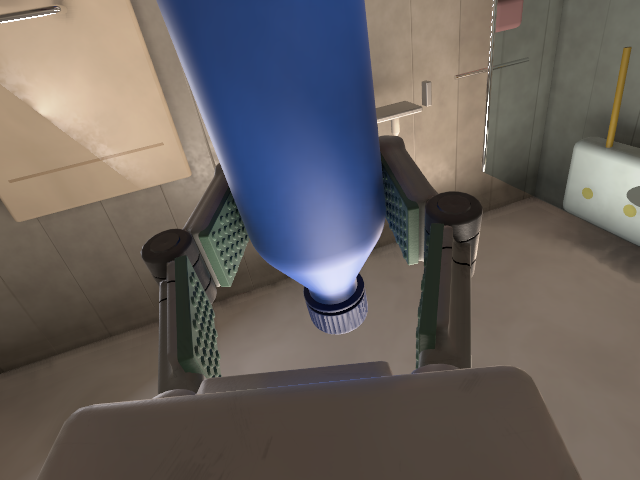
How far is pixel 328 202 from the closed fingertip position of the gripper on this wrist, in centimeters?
4.1

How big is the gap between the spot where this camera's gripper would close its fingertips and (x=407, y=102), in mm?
2102

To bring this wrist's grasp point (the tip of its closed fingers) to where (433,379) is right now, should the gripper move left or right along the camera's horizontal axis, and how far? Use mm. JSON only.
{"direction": "right", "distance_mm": 20}

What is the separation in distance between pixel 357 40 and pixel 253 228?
65mm

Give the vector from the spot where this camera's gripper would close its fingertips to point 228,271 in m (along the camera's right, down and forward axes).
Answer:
(-0.028, 0.032, -0.022)

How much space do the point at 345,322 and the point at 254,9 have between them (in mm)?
126

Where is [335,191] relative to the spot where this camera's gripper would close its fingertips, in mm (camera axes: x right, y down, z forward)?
(8, 7, -40)

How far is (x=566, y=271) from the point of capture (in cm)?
222.6

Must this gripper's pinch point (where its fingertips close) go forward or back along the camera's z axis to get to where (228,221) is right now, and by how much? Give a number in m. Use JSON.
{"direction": "back", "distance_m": 0.021}

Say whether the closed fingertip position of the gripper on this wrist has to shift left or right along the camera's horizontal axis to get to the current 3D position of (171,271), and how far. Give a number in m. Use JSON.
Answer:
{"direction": "left", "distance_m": 0.039}

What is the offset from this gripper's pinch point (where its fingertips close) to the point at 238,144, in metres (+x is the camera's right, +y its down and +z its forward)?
(-0.019, -0.005, -0.049)

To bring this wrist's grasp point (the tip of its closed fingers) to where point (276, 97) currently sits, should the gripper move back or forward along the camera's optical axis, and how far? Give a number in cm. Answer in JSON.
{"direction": "back", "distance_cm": 6.0}

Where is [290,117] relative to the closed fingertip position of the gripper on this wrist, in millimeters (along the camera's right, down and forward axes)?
(-4, -10, -57)

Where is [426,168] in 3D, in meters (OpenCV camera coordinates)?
(0.692, -0.464, 2.538)

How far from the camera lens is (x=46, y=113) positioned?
1.700 meters

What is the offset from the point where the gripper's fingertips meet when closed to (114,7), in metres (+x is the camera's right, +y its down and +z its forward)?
(-0.841, -0.934, 1.449)

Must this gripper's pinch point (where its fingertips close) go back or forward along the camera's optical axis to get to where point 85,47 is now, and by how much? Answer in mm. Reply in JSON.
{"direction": "forward", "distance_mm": 1479}

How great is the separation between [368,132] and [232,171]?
4.3 centimetres

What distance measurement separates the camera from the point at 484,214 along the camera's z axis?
9.394ft

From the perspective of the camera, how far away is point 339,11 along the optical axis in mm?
92
